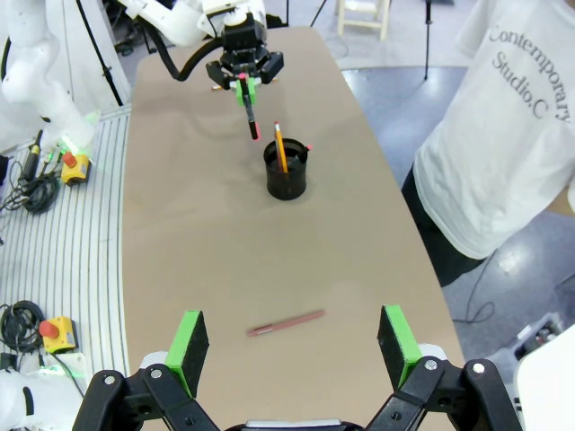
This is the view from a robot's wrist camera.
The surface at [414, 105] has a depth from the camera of 2.129 meters.
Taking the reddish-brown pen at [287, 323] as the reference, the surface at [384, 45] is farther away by 1.898 meters.
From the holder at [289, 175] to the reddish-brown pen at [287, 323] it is 0.265 meters.
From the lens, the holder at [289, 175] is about 0.594 meters away.
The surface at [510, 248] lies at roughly 1.605 meters from the camera.
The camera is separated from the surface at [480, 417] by 0.078 meters.
